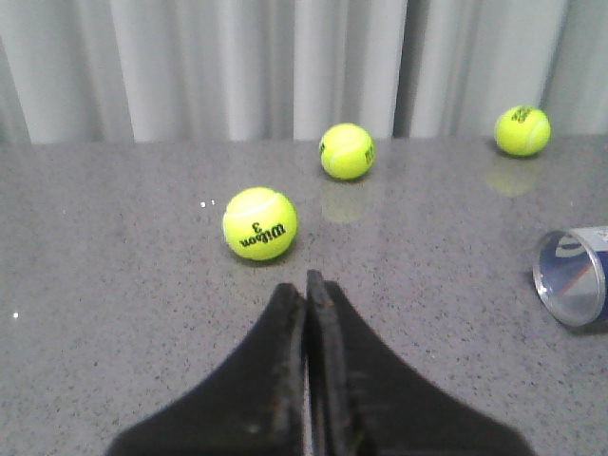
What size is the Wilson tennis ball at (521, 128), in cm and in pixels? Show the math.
Actual span ≈ 6.3 cm
Edges: (518, 107), (526, 155)
Span in the image = √((526 − 518)² + (155 − 107)²) = 49 px
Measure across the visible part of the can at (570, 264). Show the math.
Actual span ≈ 7.5 cm
Edges: (570, 229), (570, 325)
Span in the image = 325 − 229 = 96 px
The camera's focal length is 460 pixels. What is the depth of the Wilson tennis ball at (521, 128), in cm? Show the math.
Depth = focal length × actual span / span in the image = 460 × 6.3 / 49 = 59.1 cm
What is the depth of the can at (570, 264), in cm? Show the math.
Depth = focal length × actual span / span in the image = 460 × 7.5 / 96 = 35.9 cm
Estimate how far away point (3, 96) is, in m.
0.638
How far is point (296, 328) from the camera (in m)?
0.099
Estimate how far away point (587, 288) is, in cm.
36.7
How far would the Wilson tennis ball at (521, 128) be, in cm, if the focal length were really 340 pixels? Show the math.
Depth = focal length × actual span / span in the image = 340 × 6.3 / 49 = 43.7 cm
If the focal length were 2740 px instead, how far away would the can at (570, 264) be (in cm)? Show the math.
Depth = focal length × actual span / span in the image = 2740 × 7.5 / 96 = 214.1 cm
